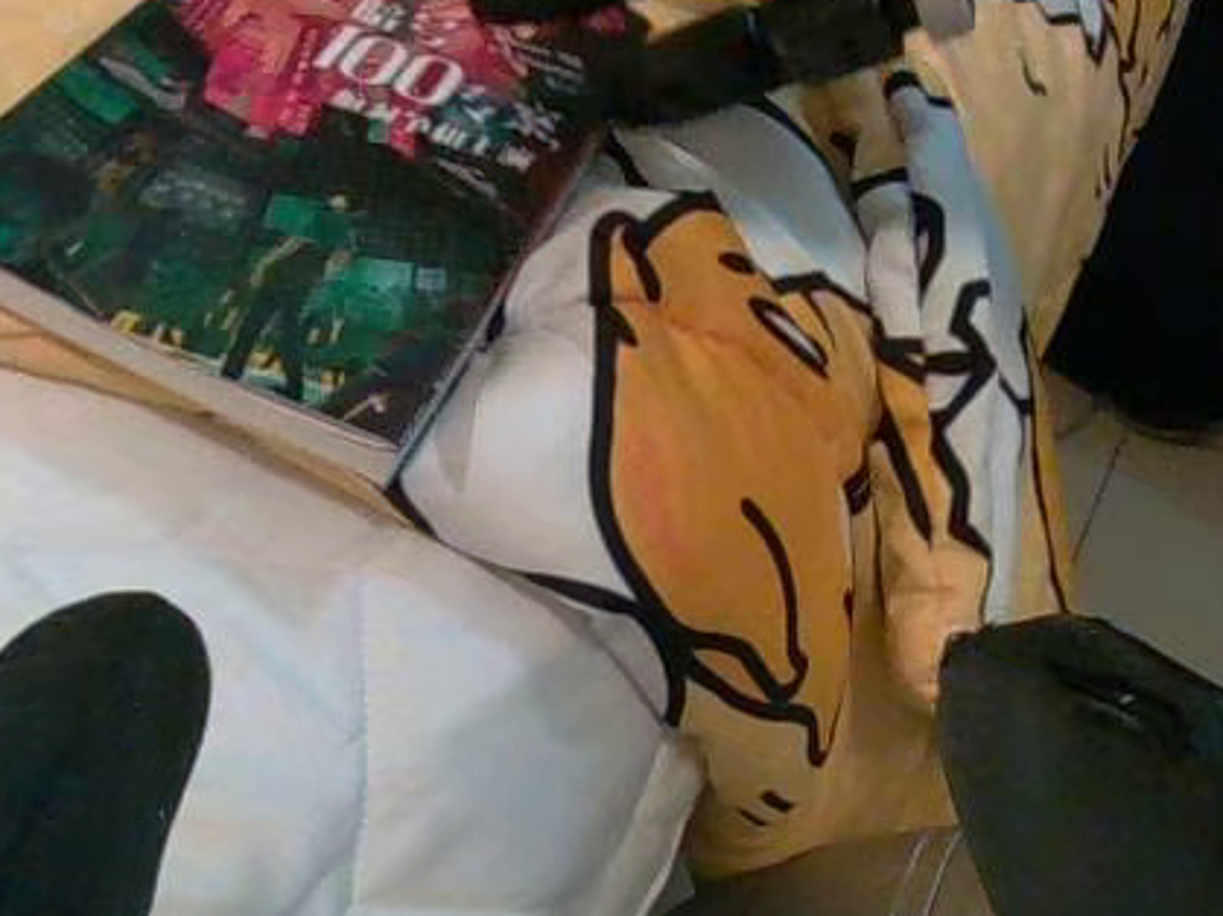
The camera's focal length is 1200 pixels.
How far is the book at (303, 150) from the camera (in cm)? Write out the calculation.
Physical span ≈ 12.6 cm
Endpoints: (94, 44), (516, 259)
Span in pixels = √((516 − 94)² + (259 − 44)²) = 474 px
Depth = focal length × physical span ÷ span in pixels = 1200 × 12.6 ÷ 474 = 31.9 cm
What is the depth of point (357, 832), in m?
0.270
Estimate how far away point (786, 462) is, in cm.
33.0
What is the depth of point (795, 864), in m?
0.445
